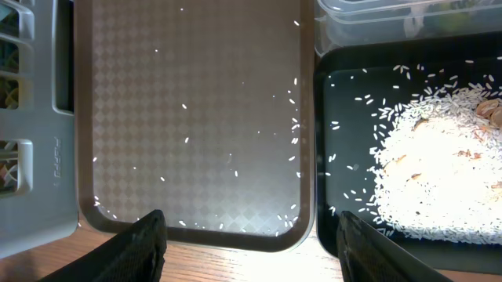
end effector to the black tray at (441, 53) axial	7 inches
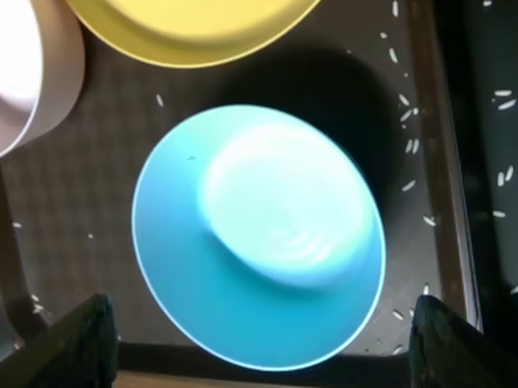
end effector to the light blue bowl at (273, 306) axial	5 inches
